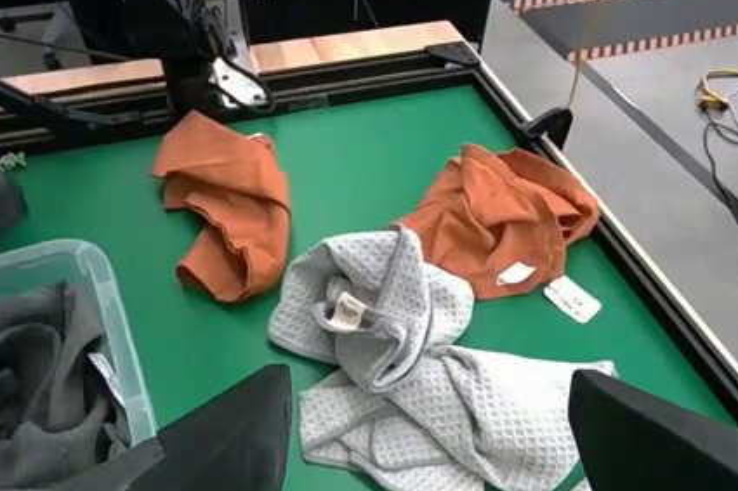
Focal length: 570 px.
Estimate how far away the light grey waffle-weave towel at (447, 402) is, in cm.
45.3
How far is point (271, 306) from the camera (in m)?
0.53
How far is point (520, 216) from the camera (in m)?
0.54
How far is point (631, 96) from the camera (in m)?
2.43
